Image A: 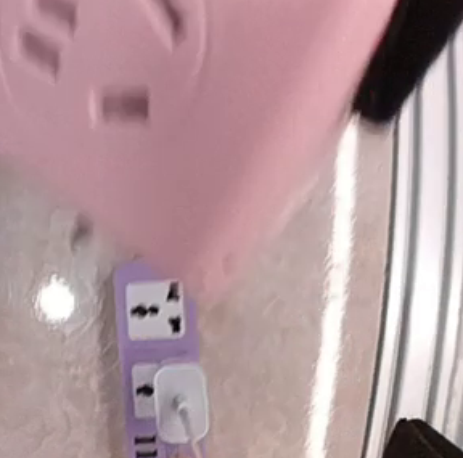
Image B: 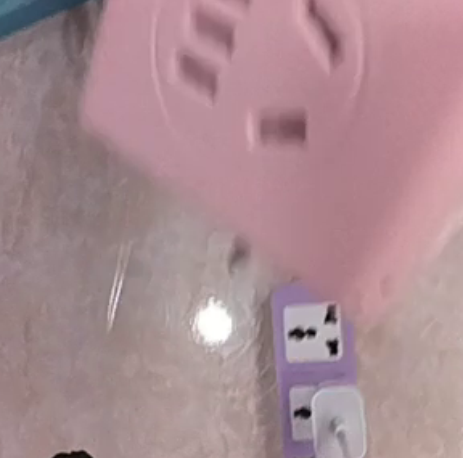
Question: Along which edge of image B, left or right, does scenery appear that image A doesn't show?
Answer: left

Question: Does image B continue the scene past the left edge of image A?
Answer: yes

